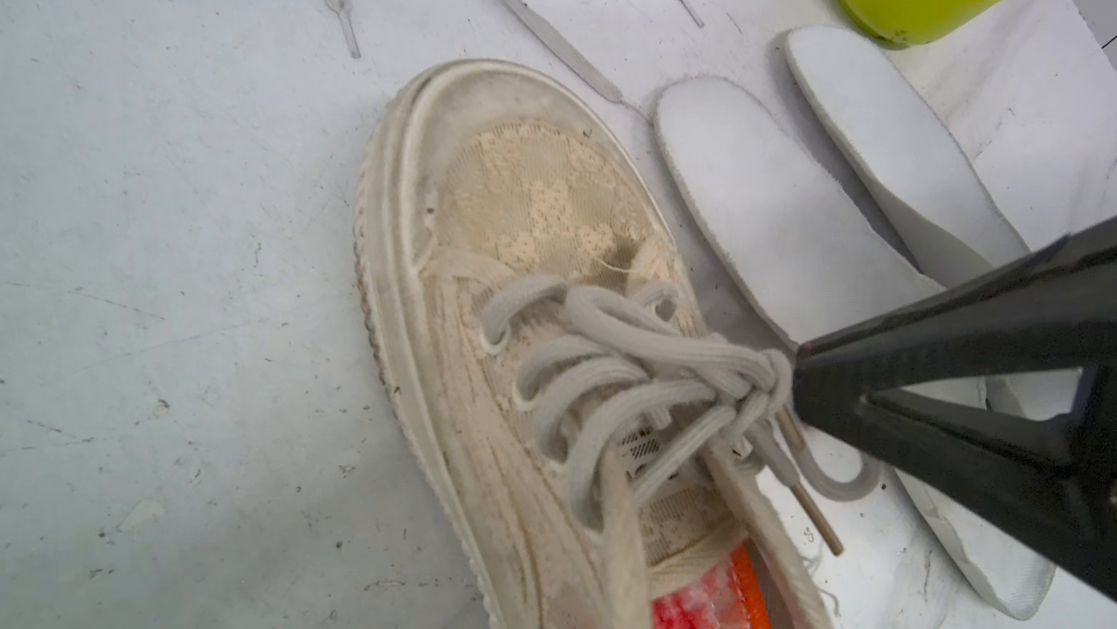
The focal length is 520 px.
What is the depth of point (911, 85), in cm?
31.4
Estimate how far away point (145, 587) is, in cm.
12.9
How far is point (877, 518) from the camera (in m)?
0.213
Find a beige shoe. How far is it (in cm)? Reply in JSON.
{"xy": [482, 230], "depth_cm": 14.6}
